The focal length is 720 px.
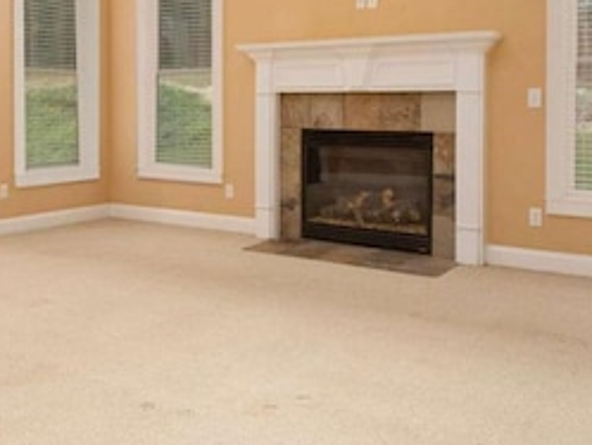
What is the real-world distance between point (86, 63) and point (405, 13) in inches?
127

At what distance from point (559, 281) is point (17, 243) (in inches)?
162

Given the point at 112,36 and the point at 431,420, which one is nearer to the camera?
the point at 431,420

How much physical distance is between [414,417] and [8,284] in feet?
9.37

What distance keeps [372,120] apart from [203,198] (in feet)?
6.05

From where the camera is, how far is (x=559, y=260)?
5413mm

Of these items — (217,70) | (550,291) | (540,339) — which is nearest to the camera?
(540,339)

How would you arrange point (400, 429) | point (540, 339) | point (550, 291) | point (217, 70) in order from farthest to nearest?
point (217, 70) > point (550, 291) > point (540, 339) > point (400, 429)

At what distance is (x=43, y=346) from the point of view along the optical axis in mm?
3397

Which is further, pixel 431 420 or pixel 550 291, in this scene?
pixel 550 291

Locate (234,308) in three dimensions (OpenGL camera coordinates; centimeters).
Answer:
(-37, -48, -419)

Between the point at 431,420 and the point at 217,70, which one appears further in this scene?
the point at 217,70

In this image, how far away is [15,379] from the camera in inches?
117

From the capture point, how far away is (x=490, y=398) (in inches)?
120

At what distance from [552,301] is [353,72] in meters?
2.31

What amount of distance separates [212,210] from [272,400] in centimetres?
399

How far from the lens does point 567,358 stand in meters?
3.59

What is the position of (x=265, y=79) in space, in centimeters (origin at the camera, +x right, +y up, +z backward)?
(-29, 125, -622)

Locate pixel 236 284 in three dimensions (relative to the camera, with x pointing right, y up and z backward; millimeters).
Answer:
(-410, -391, -4757)

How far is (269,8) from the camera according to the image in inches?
247

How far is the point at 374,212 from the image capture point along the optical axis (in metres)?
6.10

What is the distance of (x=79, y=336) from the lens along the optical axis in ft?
11.7

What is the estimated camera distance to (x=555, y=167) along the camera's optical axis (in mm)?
5336
